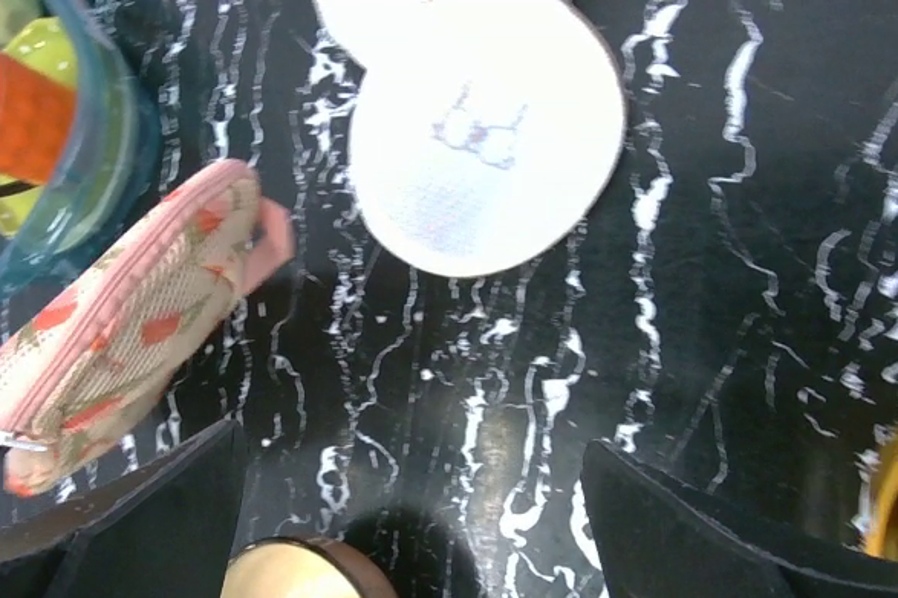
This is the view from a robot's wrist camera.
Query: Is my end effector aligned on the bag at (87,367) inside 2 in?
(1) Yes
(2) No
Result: 2
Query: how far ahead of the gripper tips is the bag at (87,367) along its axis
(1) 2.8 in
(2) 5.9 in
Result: 1
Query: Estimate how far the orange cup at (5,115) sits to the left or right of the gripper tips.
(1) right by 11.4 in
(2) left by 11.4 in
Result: 2
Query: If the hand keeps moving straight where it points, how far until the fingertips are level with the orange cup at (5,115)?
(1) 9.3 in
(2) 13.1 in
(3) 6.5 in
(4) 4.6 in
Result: 2
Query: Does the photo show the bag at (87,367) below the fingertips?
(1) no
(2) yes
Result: 1
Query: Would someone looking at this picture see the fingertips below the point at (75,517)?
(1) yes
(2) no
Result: 2
